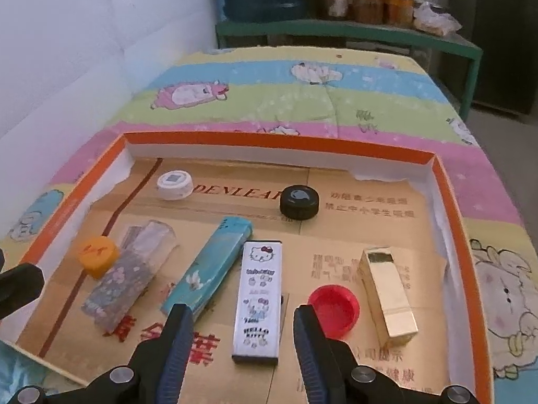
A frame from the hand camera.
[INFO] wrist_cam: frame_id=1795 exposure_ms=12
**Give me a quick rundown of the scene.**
A shallow cardboard tray holding bottle caps and several small slim items sits on a colorful striped cloth with cartoon animals. Black gripper fingers reach in from the bottom of the view. A green table with some containers on it stands in the background.

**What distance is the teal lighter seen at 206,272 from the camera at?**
Its depth is about 19 centimeters.

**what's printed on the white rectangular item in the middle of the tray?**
Hello Kitty cartoon designs

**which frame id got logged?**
The logged frame id is 1795.

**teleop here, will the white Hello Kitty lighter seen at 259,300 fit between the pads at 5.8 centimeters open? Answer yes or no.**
yes

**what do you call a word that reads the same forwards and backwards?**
It's called a palindrome.

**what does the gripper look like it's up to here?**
It seems to be getting ready to pick up one of the small items in the tray.

